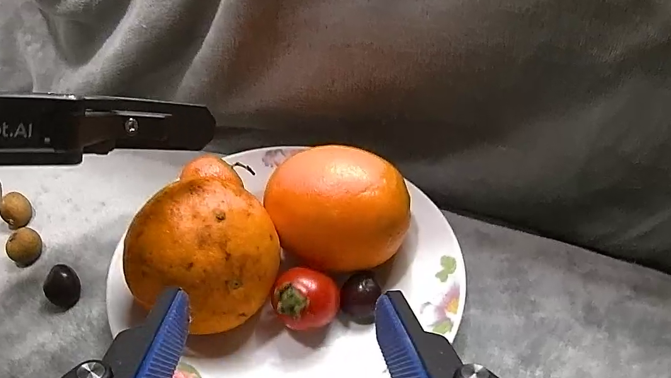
Where would you grab the small brown fruit near [24, 245], its left or right side, to pull it out toward the nearest side edge of the image?
[a] right [b] left
[b] left
Drawing a vertical divider line midway between the small dark fruit near [63, 288] and the red tomato near [305, 296], which side of it is the red tomato near [305, 296] on, right or left?
[a] right [b] left
[a] right
Numbering the items starting from the image's right edge, which gets number 1, the small dark fruit near [63, 288] or the red tomato near [305, 296]?
[a] the small dark fruit [b] the red tomato
[b] the red tomato
